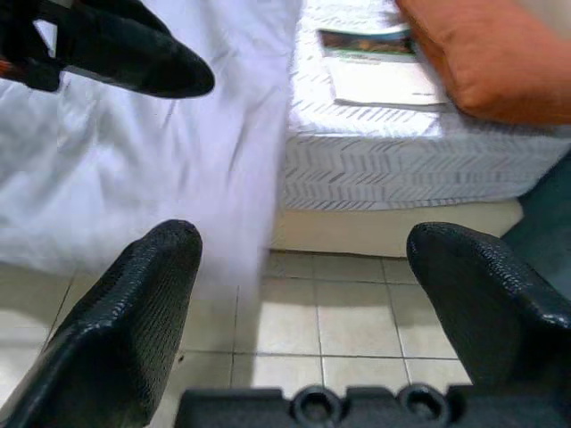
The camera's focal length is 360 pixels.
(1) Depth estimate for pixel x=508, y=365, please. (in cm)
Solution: 6.5 centimeters
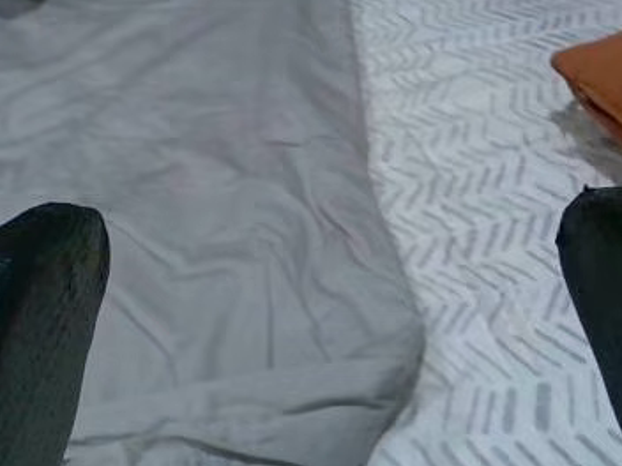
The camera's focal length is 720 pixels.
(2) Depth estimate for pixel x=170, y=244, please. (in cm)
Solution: 54.3 centimeters
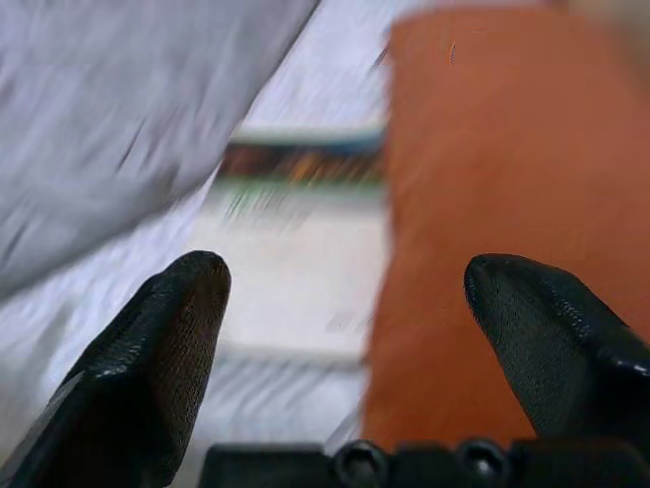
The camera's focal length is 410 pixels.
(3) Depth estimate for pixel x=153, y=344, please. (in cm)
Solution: 6.3 centimeters
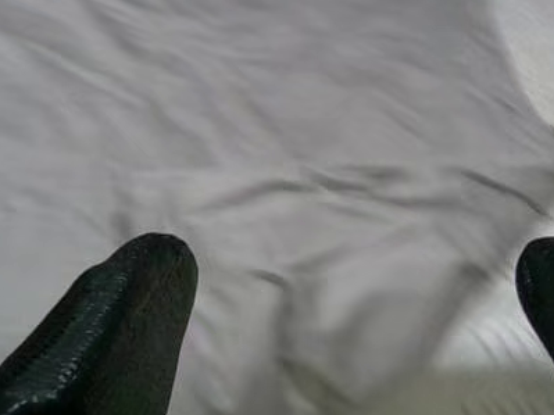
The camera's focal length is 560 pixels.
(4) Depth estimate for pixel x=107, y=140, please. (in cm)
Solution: 63.0 centimeters
